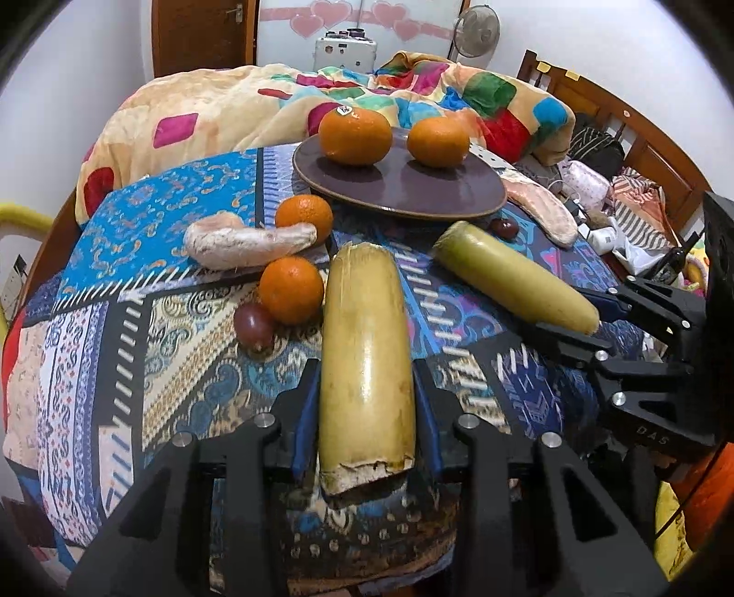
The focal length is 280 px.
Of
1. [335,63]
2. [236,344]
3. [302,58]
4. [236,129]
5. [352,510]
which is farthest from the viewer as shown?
[302,58]

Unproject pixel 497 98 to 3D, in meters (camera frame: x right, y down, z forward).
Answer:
(0.338, -0.515, 0.547)

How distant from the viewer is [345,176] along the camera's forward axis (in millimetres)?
228

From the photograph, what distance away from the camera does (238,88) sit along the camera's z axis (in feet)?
1.728

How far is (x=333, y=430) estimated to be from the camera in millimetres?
89

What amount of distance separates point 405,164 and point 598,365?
9.50 inches

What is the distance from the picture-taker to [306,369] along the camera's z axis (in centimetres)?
11.0

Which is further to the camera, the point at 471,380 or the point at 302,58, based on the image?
the point at 302,58

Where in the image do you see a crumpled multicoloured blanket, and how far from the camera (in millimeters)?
[257,110], 418 millimeters

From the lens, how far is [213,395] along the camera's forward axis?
0.112 meters

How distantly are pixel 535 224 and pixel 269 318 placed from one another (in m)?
0.255

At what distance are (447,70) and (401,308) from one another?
896mm

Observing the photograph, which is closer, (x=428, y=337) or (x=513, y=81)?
(x=428, y=337)

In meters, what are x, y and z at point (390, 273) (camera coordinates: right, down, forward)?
(0.011, -0.011, 0.136)

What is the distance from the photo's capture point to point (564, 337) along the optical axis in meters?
0.122

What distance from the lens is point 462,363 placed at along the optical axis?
13.7cm

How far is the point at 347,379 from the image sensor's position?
0.098m

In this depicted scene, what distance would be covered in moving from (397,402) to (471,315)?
85 mm
